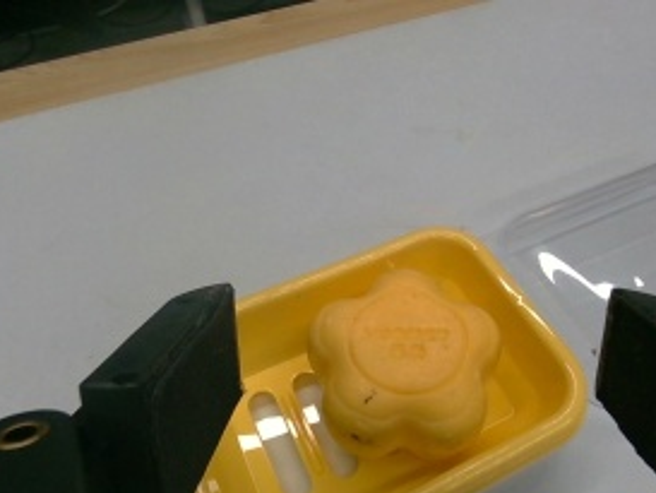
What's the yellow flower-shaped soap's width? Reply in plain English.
Close to 5.8 centimetres.
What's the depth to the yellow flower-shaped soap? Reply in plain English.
The camera is 16.4 centimetres from the yellow flower-shaped soap.
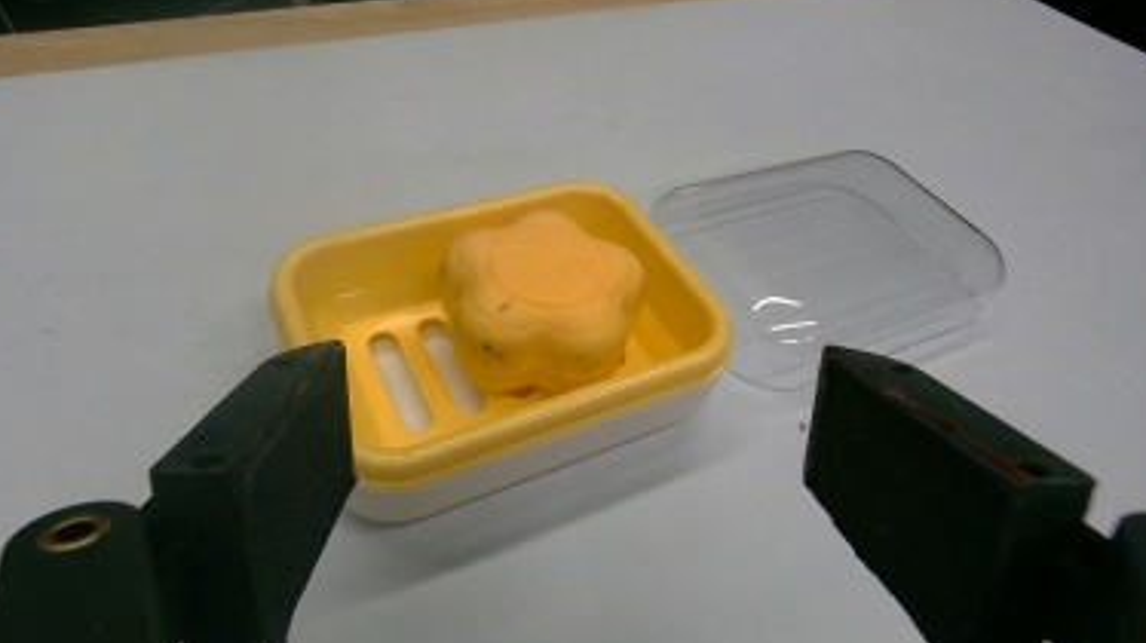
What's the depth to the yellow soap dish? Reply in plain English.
The camera is 17.0 centimetres from the yellow soap dish.
